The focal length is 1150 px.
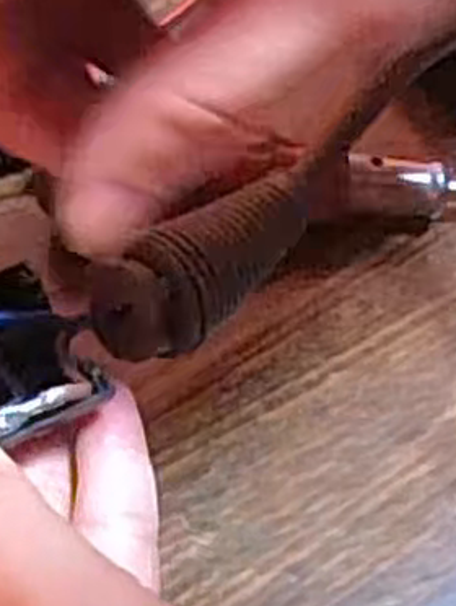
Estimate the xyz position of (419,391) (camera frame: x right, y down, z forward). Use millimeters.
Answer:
(37, 17, 228)

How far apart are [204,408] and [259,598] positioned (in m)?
0.040

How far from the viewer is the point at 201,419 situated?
223 millimetres

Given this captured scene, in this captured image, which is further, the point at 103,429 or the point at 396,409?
the point at 396,409

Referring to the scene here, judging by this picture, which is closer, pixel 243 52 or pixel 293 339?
pixel 243 52

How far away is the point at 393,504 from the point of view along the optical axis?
8.39 inches

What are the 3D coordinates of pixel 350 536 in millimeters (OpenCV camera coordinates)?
(22, 42, 209)

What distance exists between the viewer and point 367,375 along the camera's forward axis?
0.755ft

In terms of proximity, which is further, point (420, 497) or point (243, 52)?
point (420, 497)

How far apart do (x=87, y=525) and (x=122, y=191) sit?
60mm

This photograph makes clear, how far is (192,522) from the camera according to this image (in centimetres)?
21.0

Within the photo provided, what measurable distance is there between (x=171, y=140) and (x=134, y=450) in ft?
0.207

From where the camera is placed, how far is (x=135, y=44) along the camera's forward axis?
146mm

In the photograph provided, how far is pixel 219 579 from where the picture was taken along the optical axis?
203 mm

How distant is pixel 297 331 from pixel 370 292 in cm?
1.9

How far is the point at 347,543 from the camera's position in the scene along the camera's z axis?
208 millimetres

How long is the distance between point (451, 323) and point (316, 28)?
11.1 cm

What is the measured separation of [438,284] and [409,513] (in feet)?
0.175

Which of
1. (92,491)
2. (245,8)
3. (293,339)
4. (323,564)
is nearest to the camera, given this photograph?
(245,8)

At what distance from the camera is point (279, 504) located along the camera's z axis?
0.213m

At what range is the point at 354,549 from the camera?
20.8 cm

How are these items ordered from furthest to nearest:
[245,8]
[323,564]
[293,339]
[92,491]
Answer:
[293,339]
[323,564]
[92,491]
[245,8]

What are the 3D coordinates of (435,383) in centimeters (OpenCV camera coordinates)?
(4.0, 1.6, 22.9)
